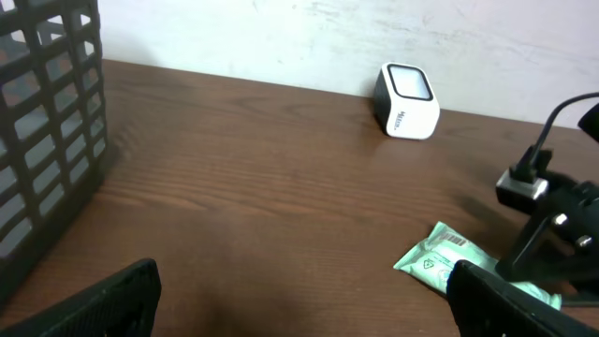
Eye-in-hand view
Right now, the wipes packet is 24 cm from the gripper tips.
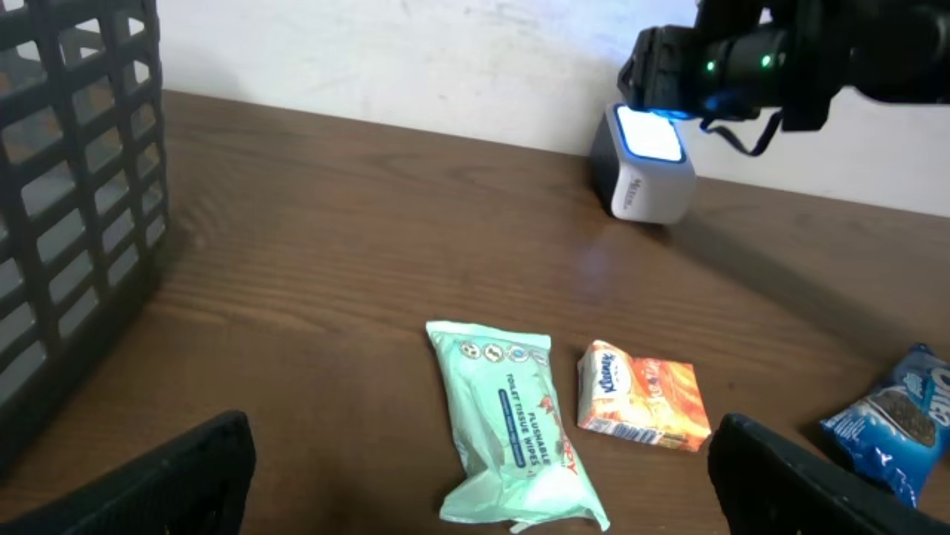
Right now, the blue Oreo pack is 35 cm from the gripper tips.
